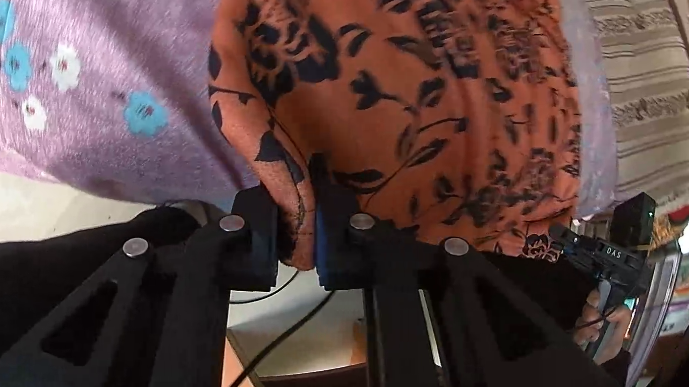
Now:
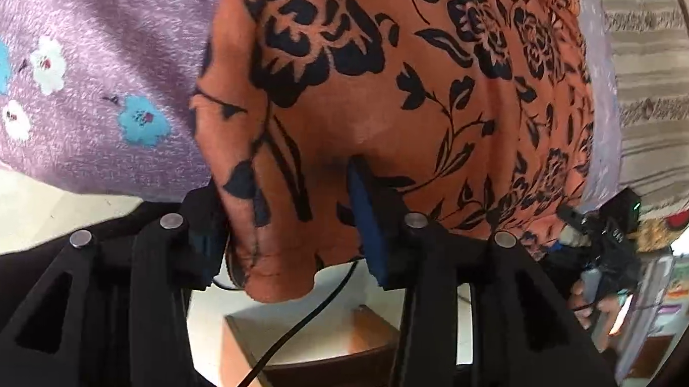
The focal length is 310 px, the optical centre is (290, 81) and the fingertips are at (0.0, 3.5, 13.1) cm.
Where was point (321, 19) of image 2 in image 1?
[283, 39]
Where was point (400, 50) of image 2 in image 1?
[360, 58]
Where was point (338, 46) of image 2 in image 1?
[299, 60]
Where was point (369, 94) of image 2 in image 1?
[327, 98]
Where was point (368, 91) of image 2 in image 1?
[326, 96]
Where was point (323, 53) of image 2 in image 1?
[286, 66]
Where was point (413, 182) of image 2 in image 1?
[382, 175]
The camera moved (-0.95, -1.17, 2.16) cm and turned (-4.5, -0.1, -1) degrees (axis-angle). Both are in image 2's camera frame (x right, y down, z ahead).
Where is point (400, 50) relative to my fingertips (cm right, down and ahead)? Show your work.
Same point in image 1: (360, 58)
Lens distortion: too large to triangulate
Depth ≈ 13.7 cm
Right of the camera ≈ 5.1 cm
Down from the camera ≈ -1.5 cm
From the fingertips = (right, down, depth) − fingertips = (5.1, -1.5, 13.7) − (0.0, 3.5, 13.1) = (5.1, -5.0, 0.6) cm
Is that point where the fingertips would close? no
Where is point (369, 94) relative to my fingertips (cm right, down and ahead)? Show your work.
Same point in image 1: (327, 98)
Lens distortion: too large to triangulate
Depth ≈ 12.2 cm
Right of the camera = (x − centre x) × depth ÷ focal length = (369 − 290) × 12.2 ÷ 310 = 3.1 cm
Down from the camera = (y − centre y) × depth ÷ focal length = (94 − 81) × 12.2 ÷ 310 = 0.5 cm
From the fingertips = (right, down, depth) − fingertips = (3.1, 0.5, 12.2) − (0.0, 3.5, 13.1) = (3.1, -3.0, -0.9) cm
Is that point where the fingertips would close? no
